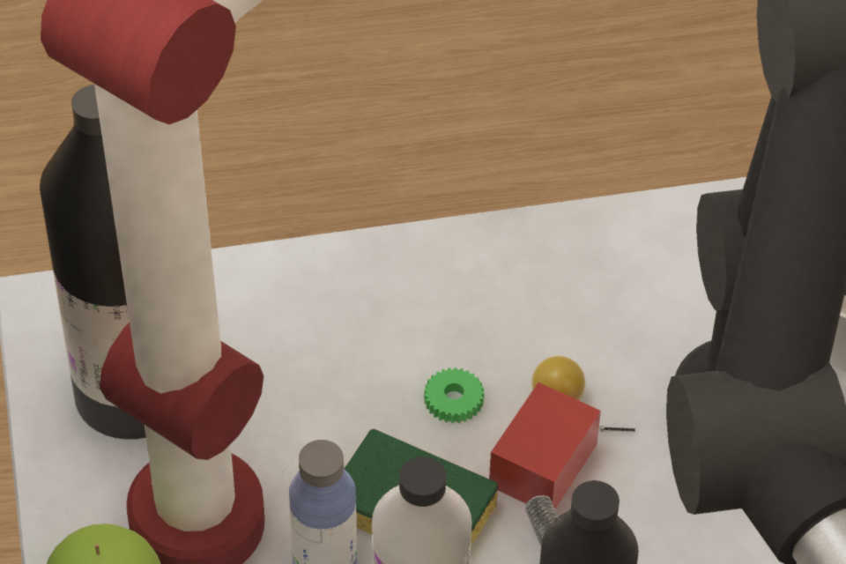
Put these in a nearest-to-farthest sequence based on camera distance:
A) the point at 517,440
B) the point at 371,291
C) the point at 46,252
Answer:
the point at 517,440 < the point at 371,291 < the point at 46,252

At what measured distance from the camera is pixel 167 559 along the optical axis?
1.68 metres

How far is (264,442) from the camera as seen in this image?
1.77 metres

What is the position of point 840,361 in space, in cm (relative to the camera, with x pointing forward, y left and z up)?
(181.0, -31.2, -6.0)

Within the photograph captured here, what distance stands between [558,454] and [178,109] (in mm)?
494

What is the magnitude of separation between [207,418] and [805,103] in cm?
44.0

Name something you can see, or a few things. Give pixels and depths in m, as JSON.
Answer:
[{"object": "ball", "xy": [560, 375], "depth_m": 1.765}, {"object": "bottle", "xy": [421, 519], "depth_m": 1.552}]

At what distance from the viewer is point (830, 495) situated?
1334 millimetres

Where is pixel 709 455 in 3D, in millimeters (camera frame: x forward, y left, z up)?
(1348, -160, -96)

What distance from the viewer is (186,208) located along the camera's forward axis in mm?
1425

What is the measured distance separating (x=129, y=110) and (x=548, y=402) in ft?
1.65

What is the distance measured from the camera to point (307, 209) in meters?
2.92

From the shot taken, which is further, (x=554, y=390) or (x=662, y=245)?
(x=662, y=245)

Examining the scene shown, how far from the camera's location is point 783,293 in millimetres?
1369

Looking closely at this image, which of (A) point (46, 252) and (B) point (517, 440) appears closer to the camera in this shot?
(B) point (517, 440)

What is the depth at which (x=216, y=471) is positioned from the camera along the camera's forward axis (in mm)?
1637

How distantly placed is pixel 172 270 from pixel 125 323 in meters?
0.22

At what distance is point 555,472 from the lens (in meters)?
1.71
